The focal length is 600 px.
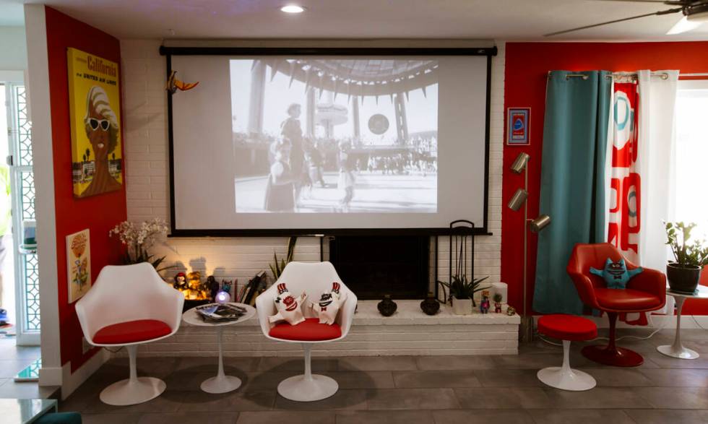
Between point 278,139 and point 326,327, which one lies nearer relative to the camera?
point 326,327

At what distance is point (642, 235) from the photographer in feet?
17.6

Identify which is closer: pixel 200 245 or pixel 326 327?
pixel 326 327

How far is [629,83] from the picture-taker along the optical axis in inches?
206

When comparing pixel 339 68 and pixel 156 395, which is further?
pixel 339 68

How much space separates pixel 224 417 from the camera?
383 cm

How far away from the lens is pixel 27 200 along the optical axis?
5051 millimetres

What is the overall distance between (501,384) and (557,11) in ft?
8.63

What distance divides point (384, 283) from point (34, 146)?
2.97m

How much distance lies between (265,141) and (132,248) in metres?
1.44

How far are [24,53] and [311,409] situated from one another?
3541 millimetres

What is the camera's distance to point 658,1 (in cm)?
308

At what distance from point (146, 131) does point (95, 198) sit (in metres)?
0.83

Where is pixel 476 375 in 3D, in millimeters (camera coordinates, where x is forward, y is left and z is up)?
(4527, -918, -1224)

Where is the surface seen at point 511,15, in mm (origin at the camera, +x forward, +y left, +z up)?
(4227, -1100, 1376)

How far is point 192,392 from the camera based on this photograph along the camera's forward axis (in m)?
4.23

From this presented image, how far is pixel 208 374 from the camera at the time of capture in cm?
455

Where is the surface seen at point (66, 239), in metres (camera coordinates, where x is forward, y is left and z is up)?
(4.13, 1.97, -0.19)

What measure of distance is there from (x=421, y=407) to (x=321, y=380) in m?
0.78

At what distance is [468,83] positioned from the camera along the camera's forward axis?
17.0 ft

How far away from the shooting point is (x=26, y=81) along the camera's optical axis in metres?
4.73
